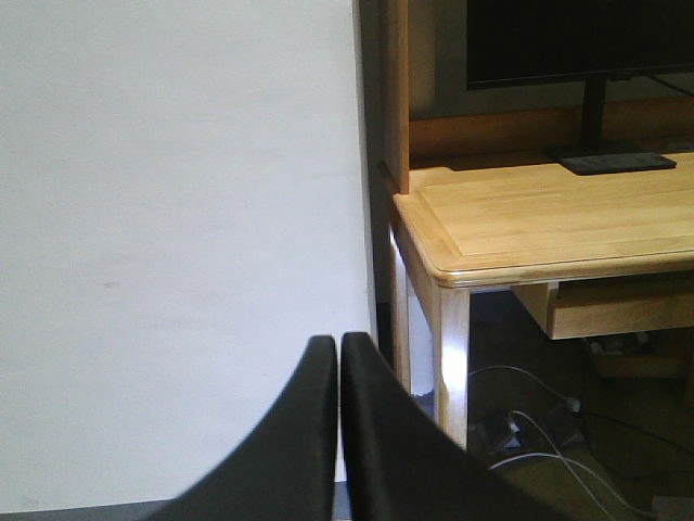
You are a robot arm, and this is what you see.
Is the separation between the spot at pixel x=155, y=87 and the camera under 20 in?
No.

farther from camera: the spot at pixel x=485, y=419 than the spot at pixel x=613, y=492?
Yes.

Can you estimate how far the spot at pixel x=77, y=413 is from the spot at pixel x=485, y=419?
About 38.1 in.

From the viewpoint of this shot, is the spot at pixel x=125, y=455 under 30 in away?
No.

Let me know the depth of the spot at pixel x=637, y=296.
25.9 in from the camera.

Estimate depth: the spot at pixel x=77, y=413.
40.0 in or so.

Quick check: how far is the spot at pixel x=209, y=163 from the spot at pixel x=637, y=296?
24.7 in or so.

